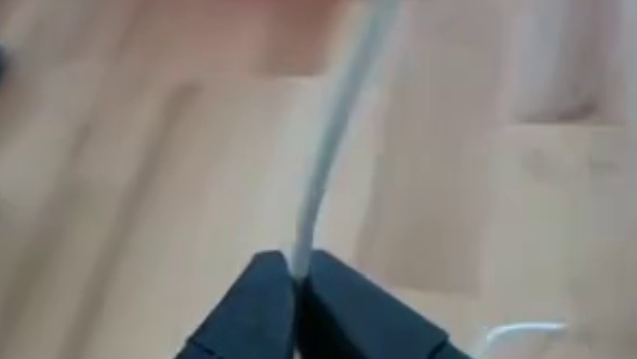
What's the depth of the point at column 414, row 101 in this frame?
=> 13.5 inches
I'd like the distance from the camera to the point at column 127, row 92.
=> 15.6 inches
Tell me if the point at column 1, row 323 is nearer to the camera than 28 inches.
=> yes
Can you tell how far the point at column 446, row 277 is from the camera?
=> 11.4 inches
At what distance from the camera does the point at column 264, row 244 appear?
=> 12.5 inches
Please tell me the depth of the point at column 153, row 253 as seen from the camera.
=> 13.0 inches
the depth at the point at column 225, row 122?
=> 14.4 inches
How much is the distance from the point at column 446, row 277 to the point at column 414, row 101?
=> 3.7 inches
